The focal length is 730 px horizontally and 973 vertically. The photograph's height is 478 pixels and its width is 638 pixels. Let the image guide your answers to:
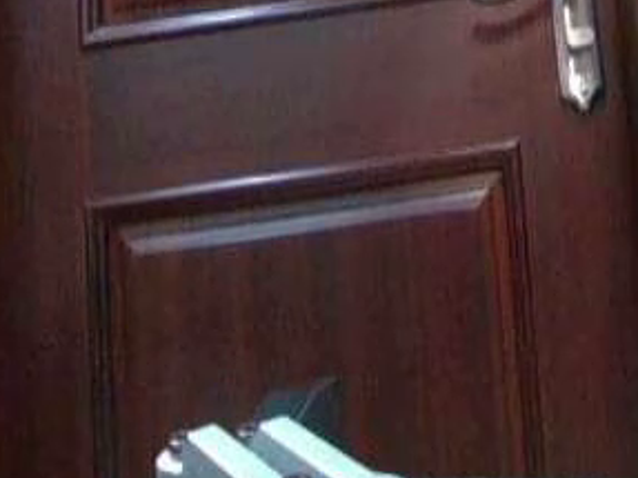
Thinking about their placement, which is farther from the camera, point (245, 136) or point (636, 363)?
point (245, 136)

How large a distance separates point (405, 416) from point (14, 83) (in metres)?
0.47

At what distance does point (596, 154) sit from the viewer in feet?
2.22

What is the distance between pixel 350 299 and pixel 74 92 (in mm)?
325

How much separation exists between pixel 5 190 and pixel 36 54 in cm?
10.7

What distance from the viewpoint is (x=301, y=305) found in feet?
2.43

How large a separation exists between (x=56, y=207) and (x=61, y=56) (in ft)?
0.38

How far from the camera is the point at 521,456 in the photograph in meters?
0.69

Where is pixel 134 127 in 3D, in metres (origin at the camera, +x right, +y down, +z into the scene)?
(-0.180, -0.087, 0.785)

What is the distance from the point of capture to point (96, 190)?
31.11 inches

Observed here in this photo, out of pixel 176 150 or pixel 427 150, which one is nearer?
pixel 427 150

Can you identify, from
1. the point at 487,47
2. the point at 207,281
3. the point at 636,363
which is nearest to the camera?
the point at 636,363

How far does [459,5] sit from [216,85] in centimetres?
25.4

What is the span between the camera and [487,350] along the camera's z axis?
0.70 m

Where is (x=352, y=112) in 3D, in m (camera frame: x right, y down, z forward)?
(0.036, -0.096, 0.737)

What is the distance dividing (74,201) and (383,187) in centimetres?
31.1

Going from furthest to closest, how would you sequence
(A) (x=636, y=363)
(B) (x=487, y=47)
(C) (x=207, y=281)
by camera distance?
(C) (x=207, y=281)
(B) (x=487, y=47)
(A) (x=636, y=363)

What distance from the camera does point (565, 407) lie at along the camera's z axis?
67.8 cm

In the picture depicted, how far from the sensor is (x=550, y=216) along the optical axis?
0.69 metres

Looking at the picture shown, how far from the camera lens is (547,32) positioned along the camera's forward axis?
0.69 meters

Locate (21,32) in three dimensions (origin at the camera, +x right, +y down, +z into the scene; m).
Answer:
(-0.298, -0.162, 0.816)

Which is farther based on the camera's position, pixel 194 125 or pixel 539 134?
pixel 194 125

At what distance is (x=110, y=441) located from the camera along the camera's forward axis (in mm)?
777
